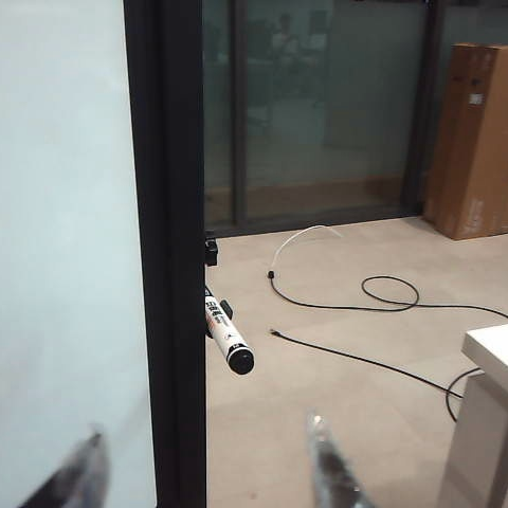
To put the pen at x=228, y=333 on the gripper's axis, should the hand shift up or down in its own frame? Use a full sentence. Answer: To aim directly at the pen at x=228, y=333, the end effector must shift, in its own frame, down.
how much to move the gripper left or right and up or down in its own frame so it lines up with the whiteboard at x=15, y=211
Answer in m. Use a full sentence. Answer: The sideways and vertical offset from the gripper's axis to the whiteboard at x=15, y=211 is 0.122 meters to the left and 0.035 meters down.
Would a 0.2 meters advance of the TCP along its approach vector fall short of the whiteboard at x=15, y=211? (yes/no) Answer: No
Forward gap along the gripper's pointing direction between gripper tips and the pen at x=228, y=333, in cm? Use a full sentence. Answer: Depth-wise, along the approach, the pen at x=228, y=333 lies in front of the fingers by 16.4 centimeters.
